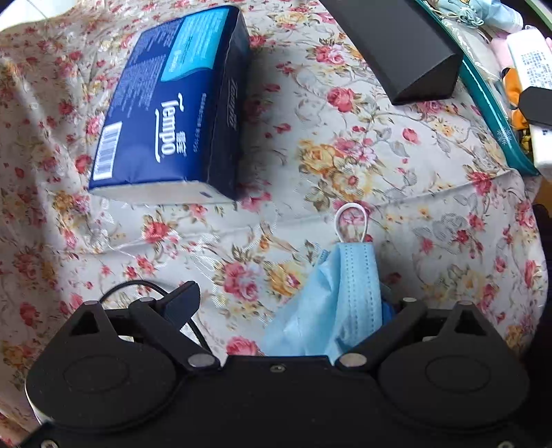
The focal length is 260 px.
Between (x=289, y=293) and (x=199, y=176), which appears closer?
(x=199, y=176)

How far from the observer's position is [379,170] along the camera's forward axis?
0.161 meters

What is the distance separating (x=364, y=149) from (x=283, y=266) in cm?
9.6

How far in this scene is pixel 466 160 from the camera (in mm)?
153

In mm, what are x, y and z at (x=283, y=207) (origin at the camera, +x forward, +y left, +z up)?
(167, -4, 11)

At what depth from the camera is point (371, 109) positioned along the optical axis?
16.8cm

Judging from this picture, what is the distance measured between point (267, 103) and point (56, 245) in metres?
0.250

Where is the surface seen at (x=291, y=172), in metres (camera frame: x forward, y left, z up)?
(0.170, -0.009, 0.035)

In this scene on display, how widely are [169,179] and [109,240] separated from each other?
0.111 m

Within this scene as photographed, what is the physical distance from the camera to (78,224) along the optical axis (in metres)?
0.186

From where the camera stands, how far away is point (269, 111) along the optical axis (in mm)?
179

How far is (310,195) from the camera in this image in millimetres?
166

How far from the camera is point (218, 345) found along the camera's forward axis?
16.1cm

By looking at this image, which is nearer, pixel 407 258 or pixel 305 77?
pixel 407 258

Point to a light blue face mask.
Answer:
[341,289]

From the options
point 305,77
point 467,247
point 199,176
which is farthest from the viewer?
point 305,77

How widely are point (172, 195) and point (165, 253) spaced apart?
4.9cm

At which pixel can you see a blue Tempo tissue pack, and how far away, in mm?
(172, 107), 127 mm

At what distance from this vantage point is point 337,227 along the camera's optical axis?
160 mm
